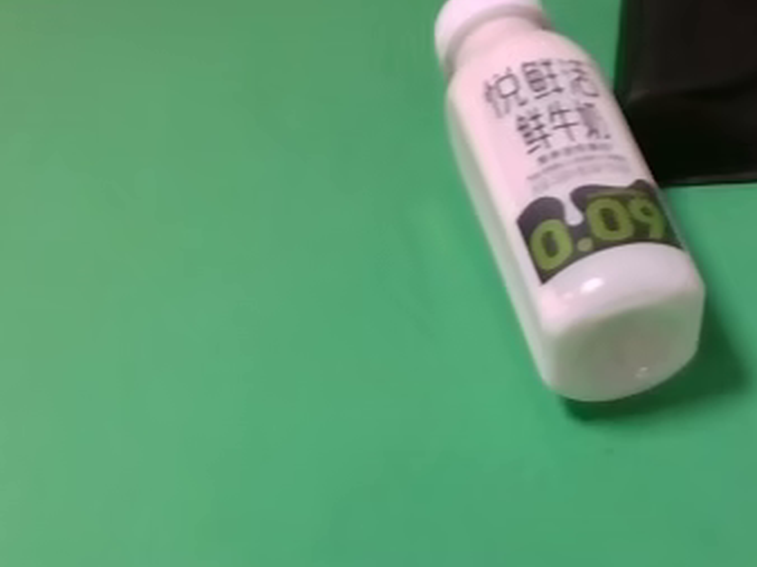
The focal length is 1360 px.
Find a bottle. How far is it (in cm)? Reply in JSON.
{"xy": [599, 270], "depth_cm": 34.0}
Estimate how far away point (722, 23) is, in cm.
41.0
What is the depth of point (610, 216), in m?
0.344
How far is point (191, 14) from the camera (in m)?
0.455
